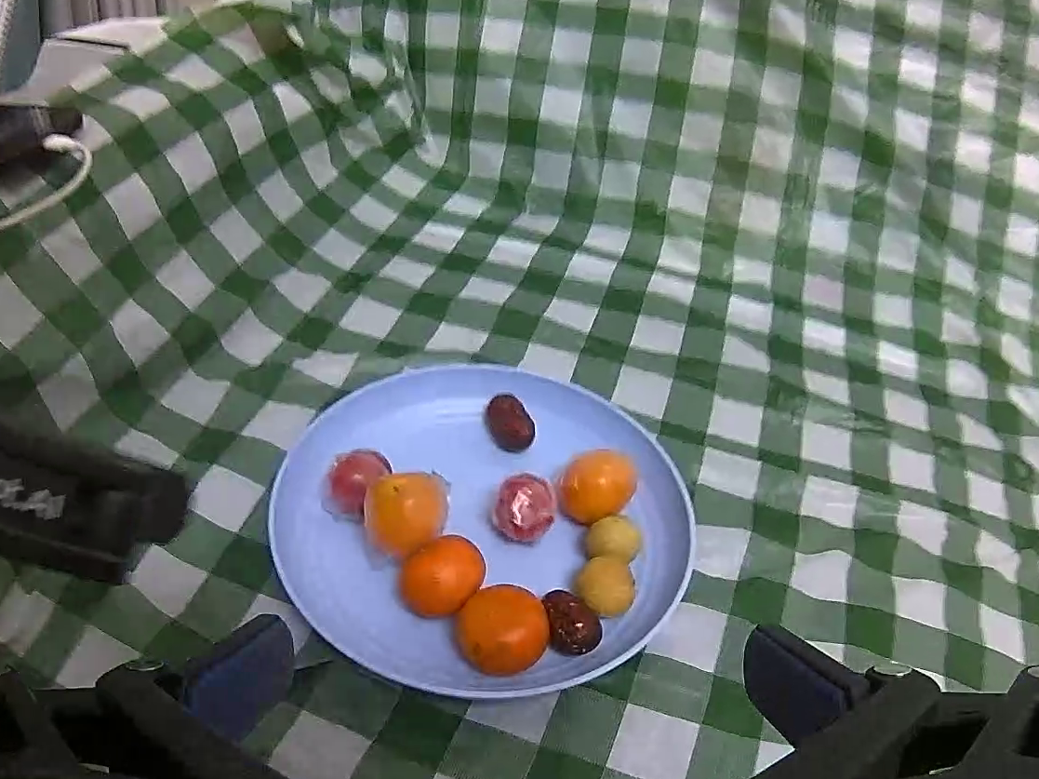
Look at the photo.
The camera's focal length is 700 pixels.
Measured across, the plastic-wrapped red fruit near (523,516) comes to 3 cm.
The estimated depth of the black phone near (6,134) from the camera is 28 cm.
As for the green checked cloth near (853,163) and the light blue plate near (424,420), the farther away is the green checked cloth.
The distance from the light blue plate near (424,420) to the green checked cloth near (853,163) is 42 cm.
